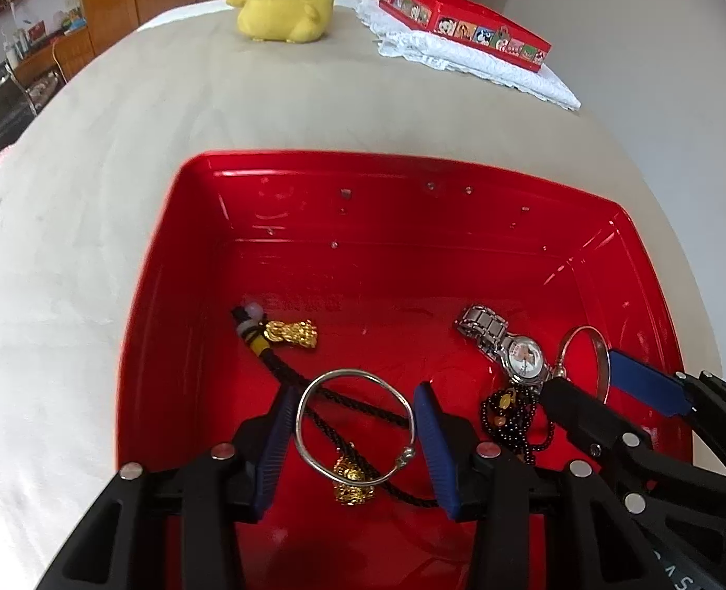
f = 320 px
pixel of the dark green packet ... not in view
